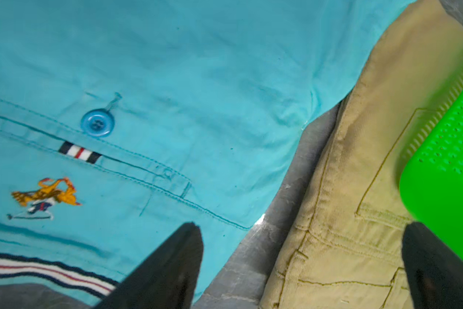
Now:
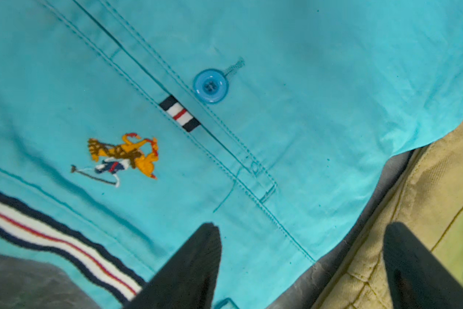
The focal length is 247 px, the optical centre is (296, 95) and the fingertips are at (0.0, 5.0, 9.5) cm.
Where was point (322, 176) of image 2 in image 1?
[230, 163]
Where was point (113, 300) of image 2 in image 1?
[89, 295]
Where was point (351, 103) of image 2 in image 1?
[238, 96]
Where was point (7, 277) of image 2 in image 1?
[8, 298]
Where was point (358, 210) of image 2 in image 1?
[279, 179]
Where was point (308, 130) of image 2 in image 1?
[205, 130]
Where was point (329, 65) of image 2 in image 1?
[204, 71]
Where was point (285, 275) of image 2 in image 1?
[223, 245]
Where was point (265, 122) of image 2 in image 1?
[162, 135]
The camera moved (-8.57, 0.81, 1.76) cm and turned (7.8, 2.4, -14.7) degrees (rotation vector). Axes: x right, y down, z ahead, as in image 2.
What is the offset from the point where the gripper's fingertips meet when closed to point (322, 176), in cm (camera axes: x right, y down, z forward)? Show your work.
Same point in image 1: (230, 163)
Lens distortion: small
Without the rotation = (230, 163) rotated by (-7.8, -2.4, 14.7) degrees = (195, 180)
Parallax in x = 195 - 322 = -127 px
Pixels from centre = 195 - 296 = -101 px
Depth = (focal length × move right - pixels from centre × move ahead) / parallax = (247 × (-8.57) - (-101) × 1.76) / (-127) = (-2116.79 - (-177.76)) / (-127) = -1939.03 / (-127) = 15.3 cm
Right of the camera ≈ 1.6 cm
Down from the camera ≈ 4.7 cm
Offset = (right, down, depth) - fingertips = (1.6, 4.7, 15.3) - (0.0, 5.0, 9.5) = (1.6, -0.3, 5.8) cm
If I closed now, would that point be between the fingertips? no
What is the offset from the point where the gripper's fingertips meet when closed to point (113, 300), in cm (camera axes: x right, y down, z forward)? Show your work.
Same point in image 1: (89, 295)
Lens distortion: small
Without the rotation = (89, 295) rotated by (-7.8, -2.4, 14.7) degrees = (-13, 294)
Parallax in x = -13 - 113 = -126 px
Pixels from centre = -13 - 296 = -309 px
Depth = (focal length × move right - pixels from centre × move ahead) / parallax = (247 × (-8.57) - (-309) × 1.76) / (-126) = (-2116.79 - (-543.84)) / (-126) = -1572.95 / (-126) = 12.5 cm
Right of the camera ≈ -9.3 cm
Down from the camera ≈ 9.8 cm
Offset = (right, down, depth) - fingertips = (-9.3, 9.8, 12.5) - (0.0, 5.0, 9.5) = (-9.3, 4.8, 3.0) cm
If I closed now, would that point be between the fingertips? no
